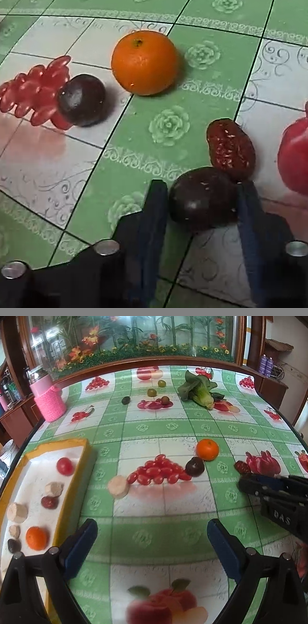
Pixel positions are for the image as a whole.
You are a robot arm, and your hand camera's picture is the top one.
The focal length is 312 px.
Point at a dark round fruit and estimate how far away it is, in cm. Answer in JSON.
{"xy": [201, 199], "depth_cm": 11.1}
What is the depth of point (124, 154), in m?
0.15
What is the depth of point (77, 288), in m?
0.06
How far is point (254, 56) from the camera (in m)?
0.17
